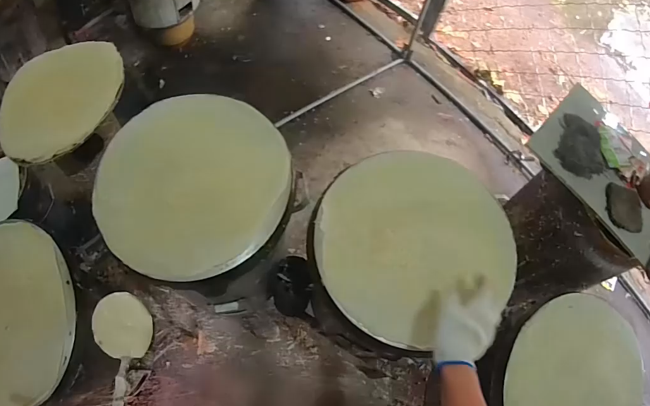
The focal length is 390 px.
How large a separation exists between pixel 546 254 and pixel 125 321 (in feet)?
2.984

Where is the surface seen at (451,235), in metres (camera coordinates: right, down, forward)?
(0.239, 0.063, 0.707)

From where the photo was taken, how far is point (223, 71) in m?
1.924

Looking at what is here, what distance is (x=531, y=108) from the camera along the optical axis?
2088 mm

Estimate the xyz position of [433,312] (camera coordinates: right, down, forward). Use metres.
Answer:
(0.185, 0.192, 0.638)

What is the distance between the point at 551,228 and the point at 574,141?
0.216 meters

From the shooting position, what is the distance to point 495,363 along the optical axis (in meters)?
0.635

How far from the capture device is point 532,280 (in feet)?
3.101

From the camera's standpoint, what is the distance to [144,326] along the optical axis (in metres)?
0.478

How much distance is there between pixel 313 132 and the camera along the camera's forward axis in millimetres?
1764

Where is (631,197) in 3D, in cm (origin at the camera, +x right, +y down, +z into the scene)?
(69.5, -0.5, 68.3)

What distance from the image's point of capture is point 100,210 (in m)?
0.631

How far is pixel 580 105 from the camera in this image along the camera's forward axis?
77.7 cm

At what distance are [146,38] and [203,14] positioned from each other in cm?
38.6

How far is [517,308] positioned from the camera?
74.9cm
